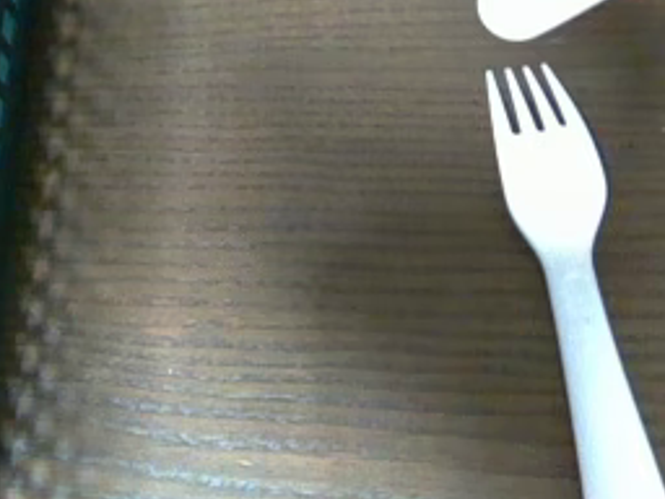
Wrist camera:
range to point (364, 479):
214 millimeters
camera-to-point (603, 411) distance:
216 millimeters
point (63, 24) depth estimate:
246 millimeters
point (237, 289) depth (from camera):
226 millimeters
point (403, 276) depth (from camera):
227 millimeters
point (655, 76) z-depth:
239 millimeters
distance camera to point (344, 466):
215 millimeters
